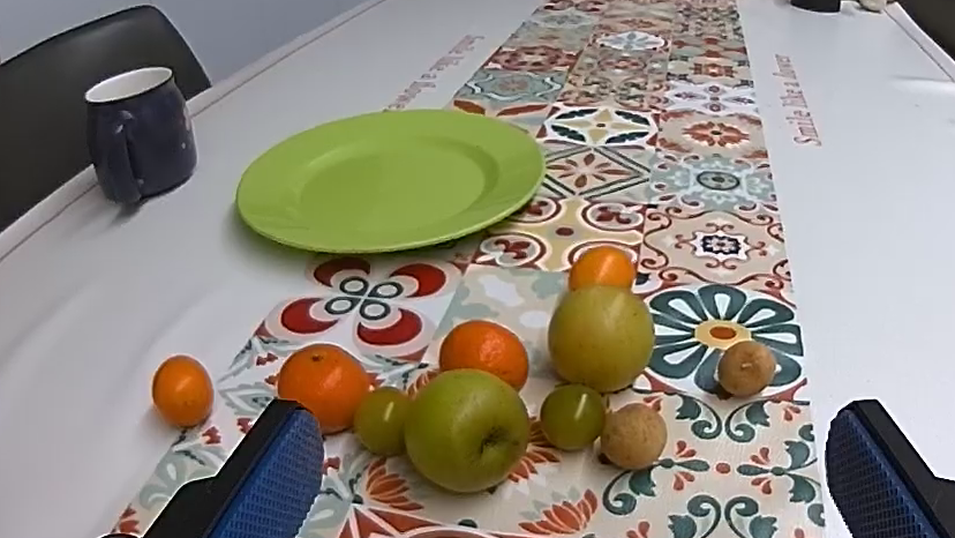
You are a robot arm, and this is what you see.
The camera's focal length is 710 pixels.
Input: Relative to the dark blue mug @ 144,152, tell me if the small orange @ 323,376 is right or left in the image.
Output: right
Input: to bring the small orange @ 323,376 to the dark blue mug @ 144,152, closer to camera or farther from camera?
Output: farther
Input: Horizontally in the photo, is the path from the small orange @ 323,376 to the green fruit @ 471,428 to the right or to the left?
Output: right
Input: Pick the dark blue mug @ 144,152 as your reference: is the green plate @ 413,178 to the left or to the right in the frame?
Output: right
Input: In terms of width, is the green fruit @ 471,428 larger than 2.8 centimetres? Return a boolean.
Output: true
